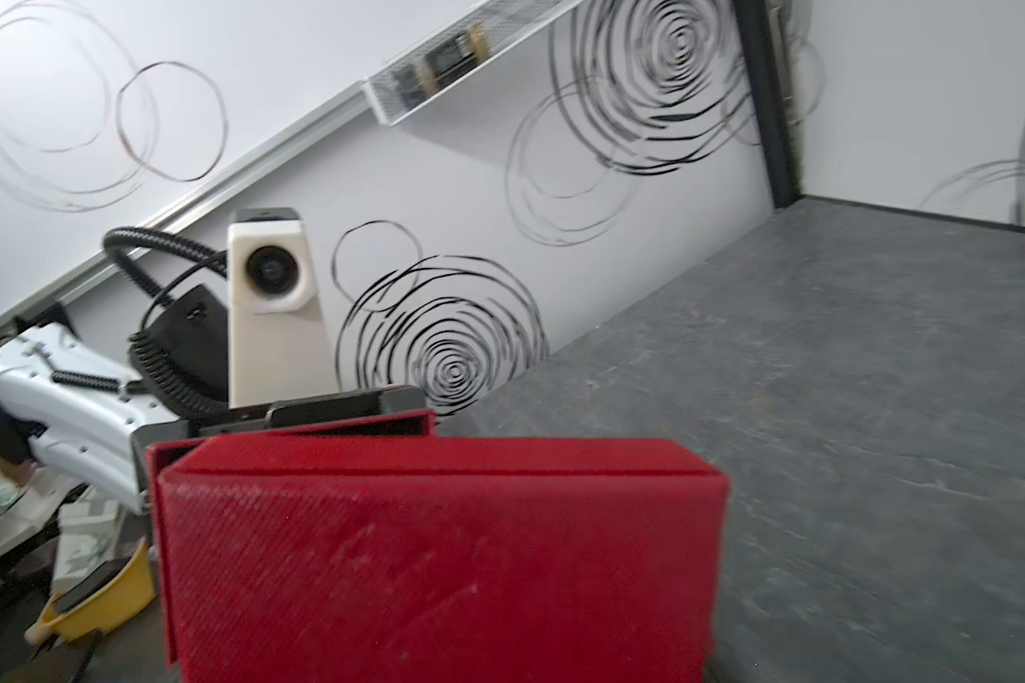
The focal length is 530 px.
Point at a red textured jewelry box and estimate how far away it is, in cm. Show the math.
Pixel: (438, 607)
Endpoints: (173, 642), (708, 649)
Apparent span = √((708 − 173)² + (649 − 642)²) = 535 px
Physical span ≈ 8.0 cm
Distance from the camera = focal length × physical span ÷ apparent span = 530 × 8.0 ÷ 535 = 7.9 cm
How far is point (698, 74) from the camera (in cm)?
71.3
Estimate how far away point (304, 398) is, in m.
0.24
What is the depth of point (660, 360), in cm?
61.4
